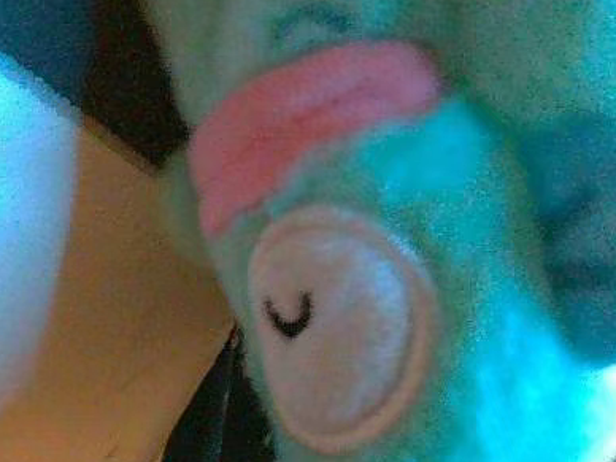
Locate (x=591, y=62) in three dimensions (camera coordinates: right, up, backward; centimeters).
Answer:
(2.3, 1.3, -5.2)

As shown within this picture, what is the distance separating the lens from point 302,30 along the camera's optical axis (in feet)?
0.199

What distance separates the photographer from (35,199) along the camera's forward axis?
7.7cm

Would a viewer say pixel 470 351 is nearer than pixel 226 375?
Yes

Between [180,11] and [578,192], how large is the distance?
0.045m

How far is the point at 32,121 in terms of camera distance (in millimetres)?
74

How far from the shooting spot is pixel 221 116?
64mm

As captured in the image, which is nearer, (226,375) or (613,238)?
(613,238)

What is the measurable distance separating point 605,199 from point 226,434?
0.144 ft

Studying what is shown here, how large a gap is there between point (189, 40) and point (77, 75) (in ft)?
0.053

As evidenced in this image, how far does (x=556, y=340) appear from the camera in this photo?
55 millimetres

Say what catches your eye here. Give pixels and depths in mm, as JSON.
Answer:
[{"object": "teal plush keychain toy", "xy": [431, 245], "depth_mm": 54}]

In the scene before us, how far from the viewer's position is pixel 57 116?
2.99 inches

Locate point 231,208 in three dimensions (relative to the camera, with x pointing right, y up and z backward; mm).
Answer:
(-8, 2, -64)

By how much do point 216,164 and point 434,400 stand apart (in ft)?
0.100

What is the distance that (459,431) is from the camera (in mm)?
54

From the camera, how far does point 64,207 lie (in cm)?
7.9
